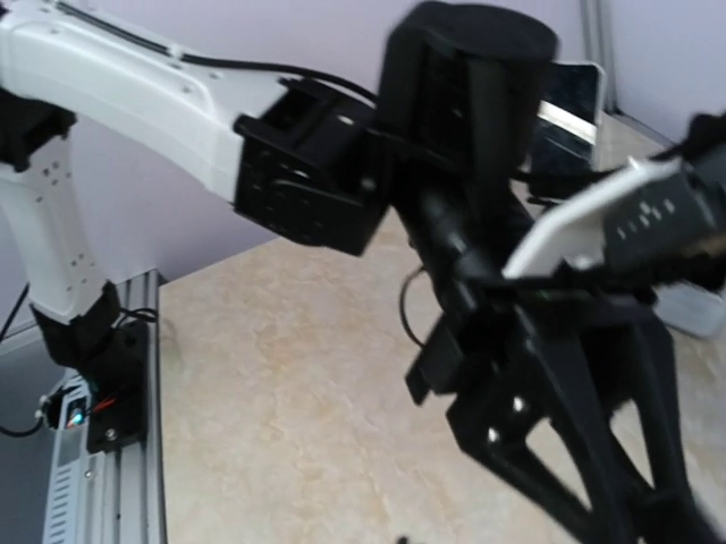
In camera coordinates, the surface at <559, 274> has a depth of 22cm.
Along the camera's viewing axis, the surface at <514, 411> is 20cm out.
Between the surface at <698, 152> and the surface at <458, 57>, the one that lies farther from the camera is the surface at <458, 57>.
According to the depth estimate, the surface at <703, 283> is 46cm from the camera.
